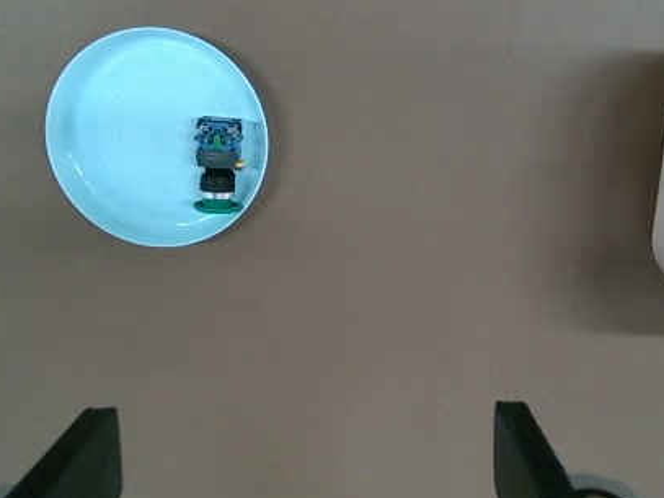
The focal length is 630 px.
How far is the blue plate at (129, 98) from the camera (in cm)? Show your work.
Physical size ~ 18.3 cm
Edge pixels: (46, 137), (266, 137)
Apparent size = 266 - 46 = 220 px
Distance = focal length * physical size / apparent size = 630 * 18.3 / 220 = 52.4 cm
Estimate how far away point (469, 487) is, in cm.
62.1
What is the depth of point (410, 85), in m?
0.528
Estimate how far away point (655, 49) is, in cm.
52.0
